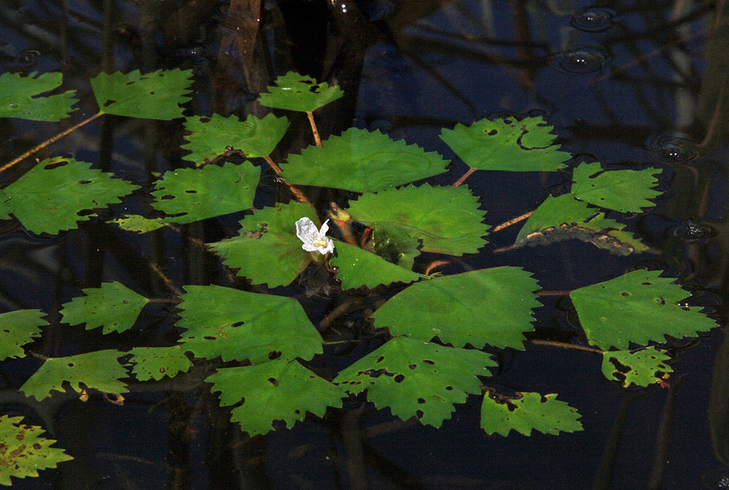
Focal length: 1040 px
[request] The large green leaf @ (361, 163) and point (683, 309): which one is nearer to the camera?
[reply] Point (683, 309).
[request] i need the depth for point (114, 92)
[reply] About 329 millimetres.
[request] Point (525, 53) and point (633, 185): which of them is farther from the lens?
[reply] Point (525, 53).
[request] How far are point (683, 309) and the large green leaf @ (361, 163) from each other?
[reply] About 97 millimetres.
